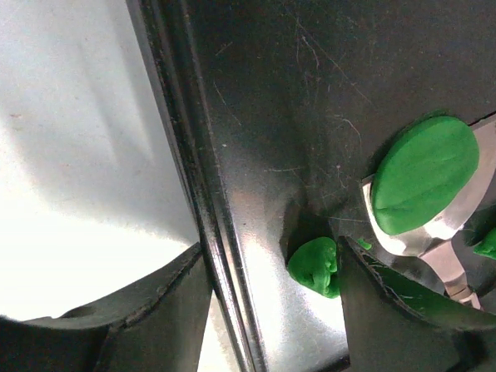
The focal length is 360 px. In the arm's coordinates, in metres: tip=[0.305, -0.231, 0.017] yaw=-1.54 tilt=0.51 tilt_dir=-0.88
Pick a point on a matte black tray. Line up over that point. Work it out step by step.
Matte black tray: at (293, 81)
Spot straight below the gripper: (264, 228)
Error right in the picture ≈ 0.012 m
Error up in the picture ≈ 0.064 m
Picture right, in the arm's axes = (cos(yaw), sin(yaw)) = (cos(-1.54), sin(-1.54)) = (0.031, -1.000)
Picture up, in the arm's axes = (-sin(yaw), cos(yaw)) = (1.000, 0.031)
Move = error right · picture right + error up · picture up = 0.012 · (0.031, -1.000) + 0.064 · (1.000, 0.031) = (0.064, -0.010) m
Target = tip + move = (0.305, -0.231) + (0.064, -0.010) = (0.369, -0.241) m
Distance to move = √(0.064² + (-0.010)²) = 0.065 m
Already lined up (within 0.02 m)? 0.065 ≥ 0.02, so no
